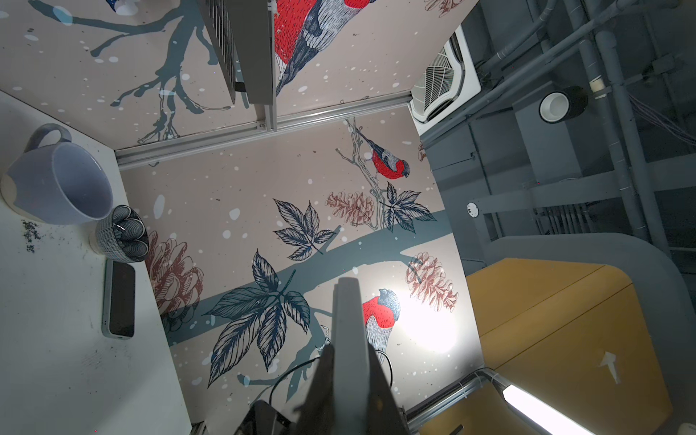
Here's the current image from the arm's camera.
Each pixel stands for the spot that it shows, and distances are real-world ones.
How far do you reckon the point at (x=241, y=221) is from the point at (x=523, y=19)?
Looks like 2276mm.
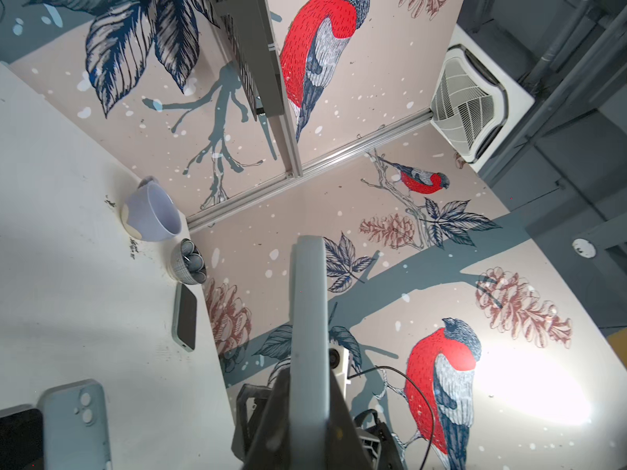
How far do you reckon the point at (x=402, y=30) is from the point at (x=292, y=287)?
Looks like 808mm.
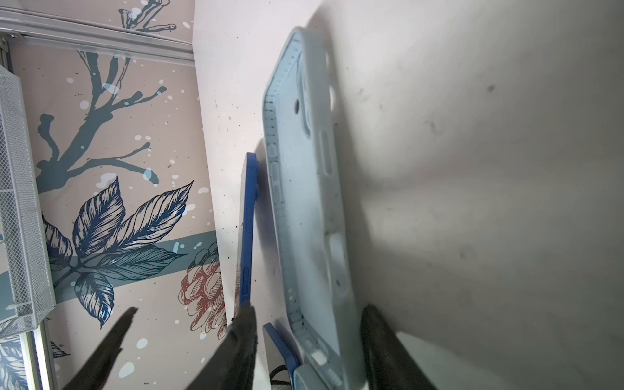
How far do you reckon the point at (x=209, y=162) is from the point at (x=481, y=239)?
Looks like 562mm.
